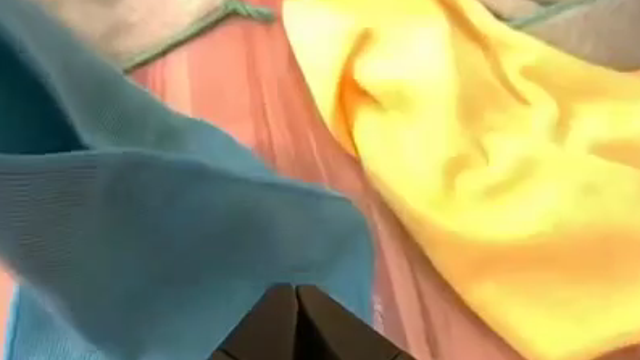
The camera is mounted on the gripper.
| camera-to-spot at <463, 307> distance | 9.6 in |
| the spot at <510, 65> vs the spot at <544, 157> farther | the spot at <510, 65> |
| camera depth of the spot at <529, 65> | 11.4 in |
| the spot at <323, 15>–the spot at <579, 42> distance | 5.3 in |
